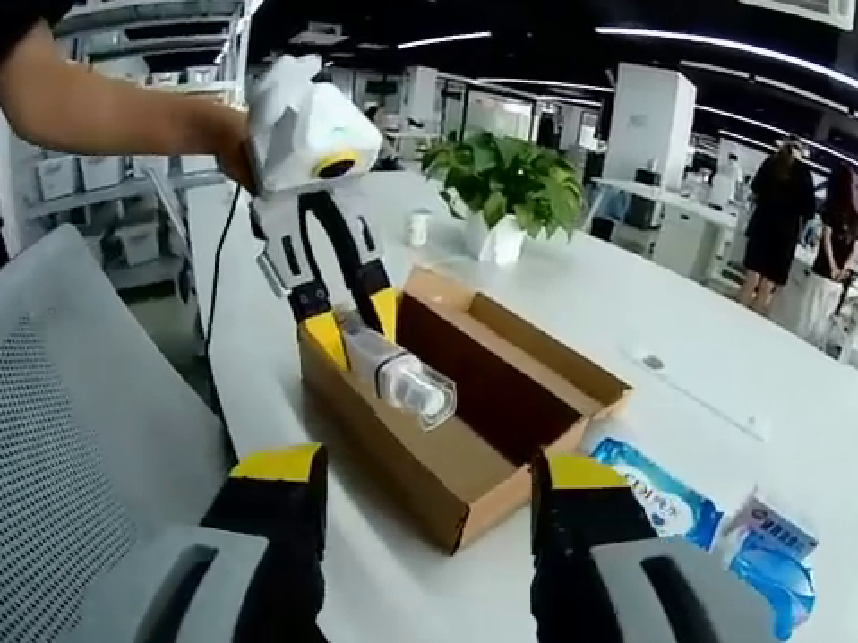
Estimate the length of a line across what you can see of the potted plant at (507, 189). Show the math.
Physical size ≈ 24.3 cm
Endpoints: (481, 133), (528, 234)
Apparent size = √((528 - 481)² + (234 - 133)²) = 111 px
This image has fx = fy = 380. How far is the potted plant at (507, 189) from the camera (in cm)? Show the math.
Depth = focal length × physical size / apparent size = 380 × 24.3 / 111 = 83.2 cm
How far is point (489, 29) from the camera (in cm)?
454.7
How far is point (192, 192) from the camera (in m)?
1.313
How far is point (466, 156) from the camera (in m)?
0.804
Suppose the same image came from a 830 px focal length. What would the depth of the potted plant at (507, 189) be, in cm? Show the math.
Depth = focal length × physical size / apparent size = 830 × 24.3 / 111 = 181.7 cm
